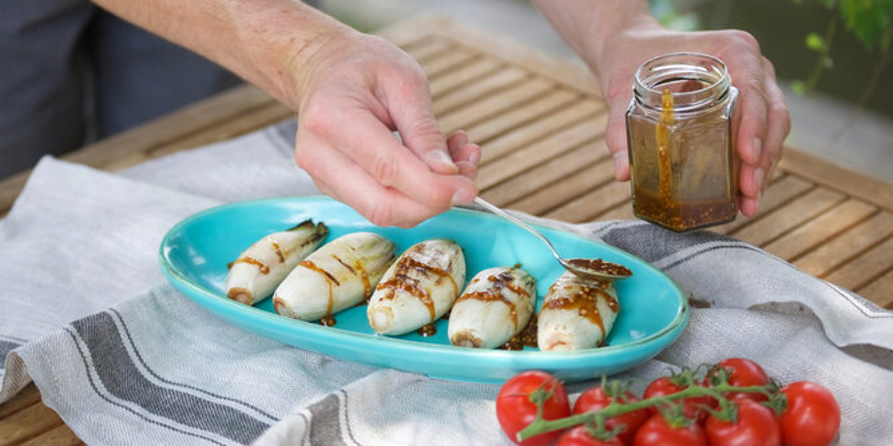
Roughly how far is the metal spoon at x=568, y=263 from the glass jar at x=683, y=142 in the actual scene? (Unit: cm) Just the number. 10.9
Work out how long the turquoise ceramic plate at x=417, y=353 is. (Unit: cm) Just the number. 34.8
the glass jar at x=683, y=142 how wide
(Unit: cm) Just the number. 6.9
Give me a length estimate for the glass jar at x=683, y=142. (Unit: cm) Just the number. 11.7
